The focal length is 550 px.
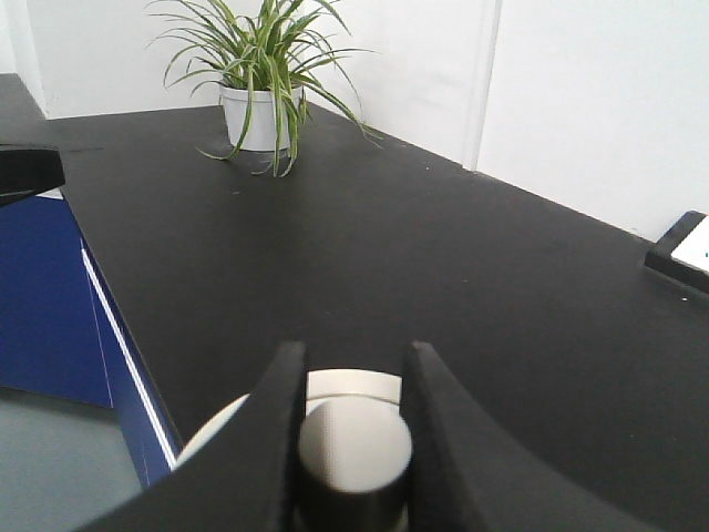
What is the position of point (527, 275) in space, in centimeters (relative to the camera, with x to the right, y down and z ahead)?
(23.5, 4.0, 74.6)

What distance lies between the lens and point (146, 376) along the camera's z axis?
54.8cm

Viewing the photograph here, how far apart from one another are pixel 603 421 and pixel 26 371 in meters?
1.423

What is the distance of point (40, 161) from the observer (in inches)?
12.35

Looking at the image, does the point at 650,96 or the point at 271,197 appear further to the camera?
the point at 271,197

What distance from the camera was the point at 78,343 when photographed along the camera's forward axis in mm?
1336

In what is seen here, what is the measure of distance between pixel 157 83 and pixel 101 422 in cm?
91.0

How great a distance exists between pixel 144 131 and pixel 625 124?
1006 mm

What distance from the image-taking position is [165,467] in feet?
2.232

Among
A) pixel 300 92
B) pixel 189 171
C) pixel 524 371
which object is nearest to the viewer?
pixel 524 371

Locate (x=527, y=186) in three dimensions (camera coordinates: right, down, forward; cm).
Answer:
(32.9, -11.3, 104.4)

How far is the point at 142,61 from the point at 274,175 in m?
0.612

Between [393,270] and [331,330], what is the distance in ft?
0.538

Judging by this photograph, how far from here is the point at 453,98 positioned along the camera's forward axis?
1.165 m

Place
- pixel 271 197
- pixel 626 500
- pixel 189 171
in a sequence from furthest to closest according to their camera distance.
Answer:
pixel 189 171 → pixel 271 197 → pixel 626 500

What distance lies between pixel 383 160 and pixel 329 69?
19.07 inches

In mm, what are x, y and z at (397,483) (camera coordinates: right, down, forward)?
(7, 39, 91)

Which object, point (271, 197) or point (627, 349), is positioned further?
point (271, 197)

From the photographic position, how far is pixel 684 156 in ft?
2.607

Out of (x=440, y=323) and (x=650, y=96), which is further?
(x=650, y=96)

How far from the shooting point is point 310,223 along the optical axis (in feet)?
2.849

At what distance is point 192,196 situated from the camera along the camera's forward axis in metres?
0.944

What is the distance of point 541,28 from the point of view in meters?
0.944
